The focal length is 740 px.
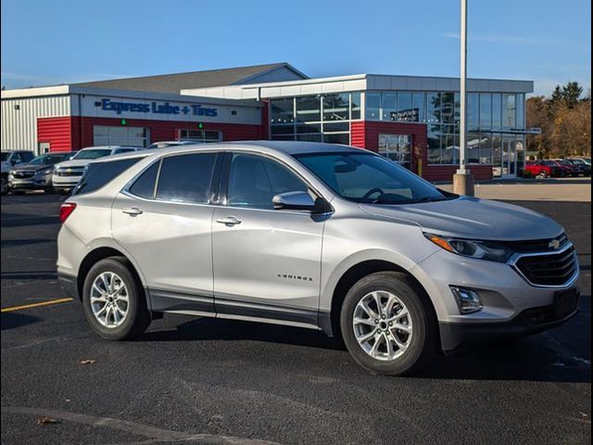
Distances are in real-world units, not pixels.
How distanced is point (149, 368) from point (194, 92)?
48.4 m

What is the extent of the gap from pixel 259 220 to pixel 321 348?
127cm

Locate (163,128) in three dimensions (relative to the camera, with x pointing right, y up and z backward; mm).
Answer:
(-7585, 5365, -42188)

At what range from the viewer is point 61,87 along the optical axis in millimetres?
37531

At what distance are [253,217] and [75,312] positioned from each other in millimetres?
2784

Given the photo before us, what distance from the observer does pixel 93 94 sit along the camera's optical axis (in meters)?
38.5

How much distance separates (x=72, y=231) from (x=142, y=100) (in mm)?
35360

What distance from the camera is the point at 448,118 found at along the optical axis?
46156 mm

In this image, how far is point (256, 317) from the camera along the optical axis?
5.95m

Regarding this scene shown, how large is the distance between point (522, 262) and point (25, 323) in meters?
4.72

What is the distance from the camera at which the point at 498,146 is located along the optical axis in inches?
1983

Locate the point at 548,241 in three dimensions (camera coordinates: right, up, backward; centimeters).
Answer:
(184, -14, -539)

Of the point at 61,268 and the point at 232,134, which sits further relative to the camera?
the point at 232,134

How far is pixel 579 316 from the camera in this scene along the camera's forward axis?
7.38 meters

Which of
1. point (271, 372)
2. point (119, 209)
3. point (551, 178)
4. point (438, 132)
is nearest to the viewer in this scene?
point (271, 372)

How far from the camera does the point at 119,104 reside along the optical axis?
3978cm

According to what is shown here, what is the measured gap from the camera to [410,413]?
4672 millimetres

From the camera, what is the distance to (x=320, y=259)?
5590 millimetres

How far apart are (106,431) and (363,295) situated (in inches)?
81.0

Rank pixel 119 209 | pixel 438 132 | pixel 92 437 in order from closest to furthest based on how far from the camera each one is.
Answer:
pixel 92 437 → pixel 119 209 → pixel 438 132

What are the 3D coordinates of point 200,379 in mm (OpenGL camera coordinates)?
(-708, -1160, -5461)

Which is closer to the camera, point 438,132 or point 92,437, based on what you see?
point 92,437

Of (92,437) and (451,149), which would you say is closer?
(92,437)
